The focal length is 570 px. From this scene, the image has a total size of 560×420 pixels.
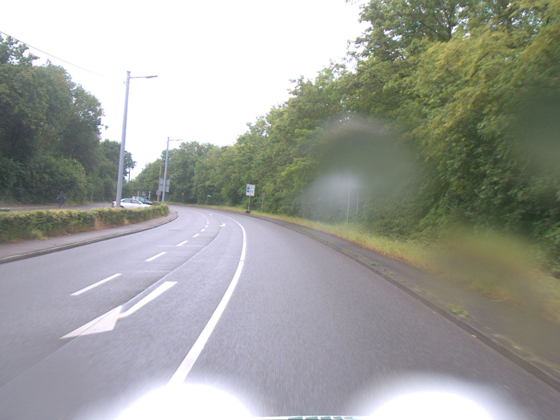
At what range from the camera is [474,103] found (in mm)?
13617

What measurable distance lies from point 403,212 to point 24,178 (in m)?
58.8

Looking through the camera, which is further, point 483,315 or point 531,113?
point 531,113

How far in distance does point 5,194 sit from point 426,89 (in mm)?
54564

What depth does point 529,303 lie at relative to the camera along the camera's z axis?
8.51 m

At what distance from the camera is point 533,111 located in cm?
1135

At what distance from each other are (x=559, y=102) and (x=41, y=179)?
71963 millimetres

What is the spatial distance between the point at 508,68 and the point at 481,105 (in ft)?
3.68

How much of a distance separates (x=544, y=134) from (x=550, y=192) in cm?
118

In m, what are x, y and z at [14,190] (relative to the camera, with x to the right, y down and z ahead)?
(-32.62, -2.31, 70.99)

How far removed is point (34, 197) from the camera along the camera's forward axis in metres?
72.0

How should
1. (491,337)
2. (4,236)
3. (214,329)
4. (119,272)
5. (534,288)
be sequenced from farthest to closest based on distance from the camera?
(4,236), (119,272), (534,288), (214,329), (491,337)

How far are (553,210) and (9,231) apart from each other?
50.9 ft

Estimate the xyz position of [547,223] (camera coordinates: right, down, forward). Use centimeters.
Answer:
(574, 27, 1191)

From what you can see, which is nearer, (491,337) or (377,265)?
(491,337)

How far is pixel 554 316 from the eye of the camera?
25.1 feet

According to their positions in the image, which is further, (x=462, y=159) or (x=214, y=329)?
(x=462, y=159)

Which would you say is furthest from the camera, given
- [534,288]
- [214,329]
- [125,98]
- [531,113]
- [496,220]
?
[125,98]

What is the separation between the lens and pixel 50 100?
63.8 meters

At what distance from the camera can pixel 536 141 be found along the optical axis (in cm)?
1148

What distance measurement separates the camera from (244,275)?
42.2ft

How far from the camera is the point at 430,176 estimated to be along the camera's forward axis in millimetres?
21794

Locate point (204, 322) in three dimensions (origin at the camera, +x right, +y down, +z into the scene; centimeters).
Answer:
(-100, 144, 761)
